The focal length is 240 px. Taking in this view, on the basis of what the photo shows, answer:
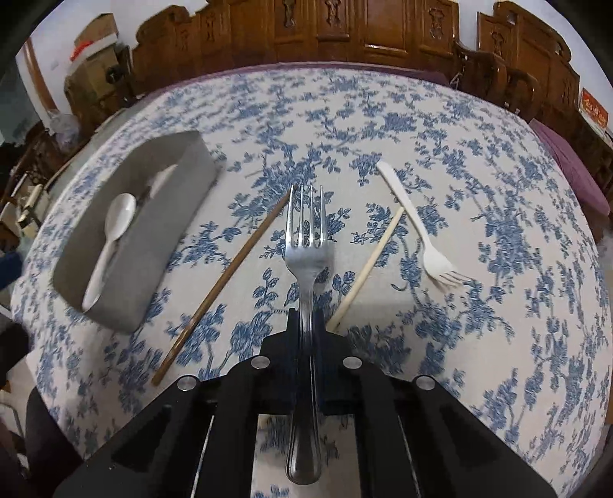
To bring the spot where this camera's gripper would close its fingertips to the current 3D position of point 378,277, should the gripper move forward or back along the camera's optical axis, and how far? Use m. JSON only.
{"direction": "forward", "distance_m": 0.035}

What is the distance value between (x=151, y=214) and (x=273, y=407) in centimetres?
16.9

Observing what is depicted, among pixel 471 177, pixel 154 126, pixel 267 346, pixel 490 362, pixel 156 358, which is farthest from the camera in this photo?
pixel 154 126

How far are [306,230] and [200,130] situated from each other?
0.300 m

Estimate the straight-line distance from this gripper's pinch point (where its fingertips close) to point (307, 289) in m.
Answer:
0.020

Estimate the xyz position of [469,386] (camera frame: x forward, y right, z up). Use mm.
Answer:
(115, 112, -87)

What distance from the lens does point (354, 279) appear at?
16.5cm

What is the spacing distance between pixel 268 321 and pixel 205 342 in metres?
0.050

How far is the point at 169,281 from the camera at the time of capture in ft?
0.588

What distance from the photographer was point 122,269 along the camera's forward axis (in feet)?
0.450

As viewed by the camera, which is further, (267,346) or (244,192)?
(244,192)

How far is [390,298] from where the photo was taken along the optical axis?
0.155 metres

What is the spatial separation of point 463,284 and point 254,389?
16.4 centimetres

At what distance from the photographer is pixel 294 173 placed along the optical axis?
22.8 cm

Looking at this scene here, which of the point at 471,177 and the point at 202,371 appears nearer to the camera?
the point at 202,371

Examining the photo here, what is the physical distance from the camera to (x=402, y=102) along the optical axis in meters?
0.309

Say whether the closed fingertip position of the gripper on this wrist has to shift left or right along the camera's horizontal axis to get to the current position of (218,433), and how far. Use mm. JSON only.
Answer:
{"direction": "left", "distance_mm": 24}

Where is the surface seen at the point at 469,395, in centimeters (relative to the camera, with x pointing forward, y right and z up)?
(11.2, 11.2, -9.3)

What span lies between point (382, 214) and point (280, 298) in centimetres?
11.0

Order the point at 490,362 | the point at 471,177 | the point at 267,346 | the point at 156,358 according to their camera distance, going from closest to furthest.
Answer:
the point at 267,346
the point at 490,362
the point at 156,358
the point at 471,177

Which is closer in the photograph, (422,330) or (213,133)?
(422,330)

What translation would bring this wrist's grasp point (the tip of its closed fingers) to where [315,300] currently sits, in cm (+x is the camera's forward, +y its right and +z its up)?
(3.1, 0.6, 0.8)

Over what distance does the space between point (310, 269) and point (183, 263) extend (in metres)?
0.119

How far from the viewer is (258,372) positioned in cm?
7.4

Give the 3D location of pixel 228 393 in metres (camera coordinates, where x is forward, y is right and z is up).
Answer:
(0.063, -0.024, -0.042)

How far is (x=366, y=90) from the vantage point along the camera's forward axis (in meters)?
0.343

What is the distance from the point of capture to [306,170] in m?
0.229
